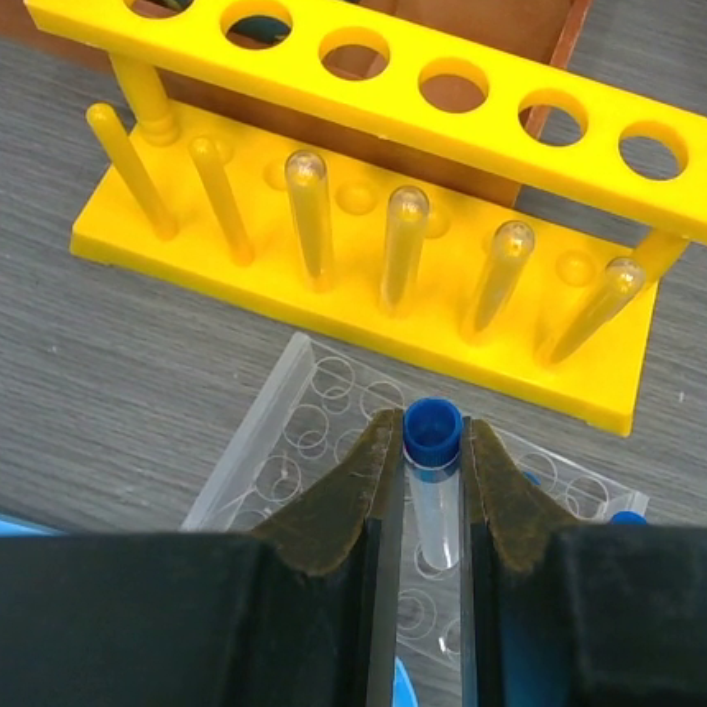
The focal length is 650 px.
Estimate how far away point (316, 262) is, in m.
0.227
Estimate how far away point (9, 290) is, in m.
0.252
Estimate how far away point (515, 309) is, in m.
0.254
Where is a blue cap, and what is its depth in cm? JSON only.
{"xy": [429, 420], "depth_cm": 14.2}
